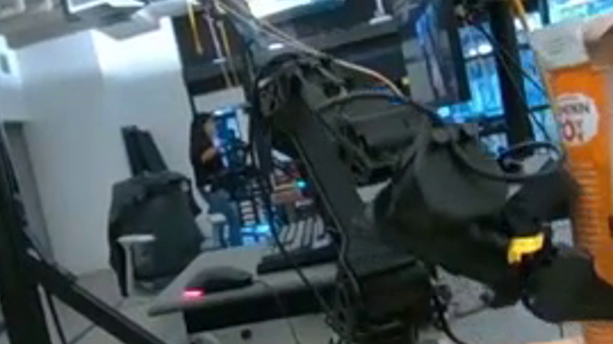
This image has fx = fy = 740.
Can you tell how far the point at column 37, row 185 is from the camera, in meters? 5.353
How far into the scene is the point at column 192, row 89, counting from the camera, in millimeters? 5528
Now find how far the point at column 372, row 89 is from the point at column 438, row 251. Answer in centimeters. 15.8
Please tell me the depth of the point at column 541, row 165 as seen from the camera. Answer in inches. 25.3
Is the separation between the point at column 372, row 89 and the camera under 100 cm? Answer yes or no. Yes
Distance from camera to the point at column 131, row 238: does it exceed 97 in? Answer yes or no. Yes
